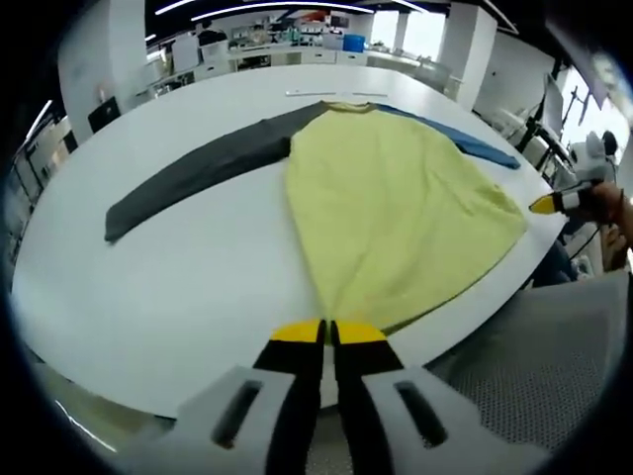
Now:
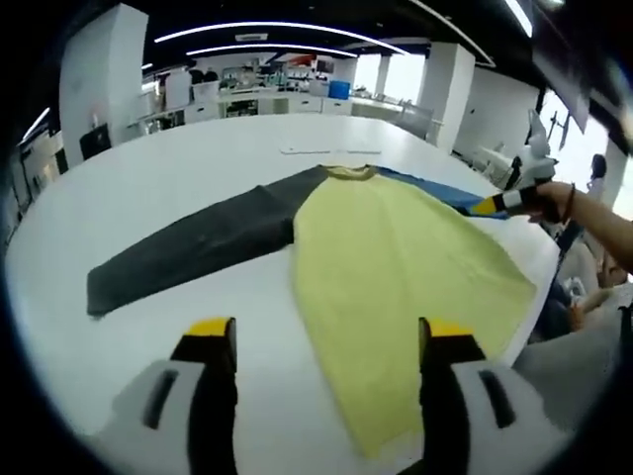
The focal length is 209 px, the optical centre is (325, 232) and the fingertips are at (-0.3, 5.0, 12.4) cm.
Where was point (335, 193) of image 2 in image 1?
[333, 122]
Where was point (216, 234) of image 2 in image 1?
[220, 157]
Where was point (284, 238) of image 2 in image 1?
[281, 156]
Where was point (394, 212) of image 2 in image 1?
[387, 140]
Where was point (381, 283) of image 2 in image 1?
[367, 194]
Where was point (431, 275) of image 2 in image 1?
[418, 194]
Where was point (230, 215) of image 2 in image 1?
[235, 141]
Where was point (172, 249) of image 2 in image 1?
[181, 175]
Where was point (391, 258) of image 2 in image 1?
[380, 178]
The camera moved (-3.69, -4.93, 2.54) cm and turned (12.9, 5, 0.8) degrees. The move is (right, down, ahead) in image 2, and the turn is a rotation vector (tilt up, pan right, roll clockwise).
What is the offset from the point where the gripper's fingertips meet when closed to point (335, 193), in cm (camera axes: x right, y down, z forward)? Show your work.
Match in image 1: (333, 122)
Lens distortion: small
Corrected for the turn = (333, 122) rotated by (-12.9, -5, -0.8) degrees = (314, 177)
Shift in x = 314 - 335 = -21 px
Pixels from centre = 314 - 325 = -11 px
Depth = (focal length × move right - pixels from centre × move ahead) / shift = (209 × (-3.69) - (-11) × 2.54) / (-21) = (-771.21 - (-27.94)) / (-21) = -743.27 / (-21) = 35.4 cm
Right of the camera = (x - centre x) × depth / focal length = (335 - 325) × 35.4 / 209 = 1.7 cm
Down from the camera = (y - centre y) × depth / focal length = (193 - 232) × 35.4 / 209 = -6.6 cm
Offset = (right, down, depth) - fingertips = (1.7, -6.6, 35.4) - (-0.3, 5.0, 12.4) = (2.0, -11.6, 23.0) cm
Between the fingers? no
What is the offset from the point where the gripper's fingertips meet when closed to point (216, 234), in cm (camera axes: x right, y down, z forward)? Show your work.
Match in image 1: (220, 157)
Lens distortion: too large to triangulate
Estimated depth ≈ 24.3 cm
Right of the camera ≈ -14.1 cm
Down from the camera ≈ 0.2 cm
Offset = (right, down, depth) - fingertips = (-14.1, 0.2, 24.3) - (-0.3, 5.0, 12.4) = (-13.8, -4.8, 11.9) cm
Between the fingers? no
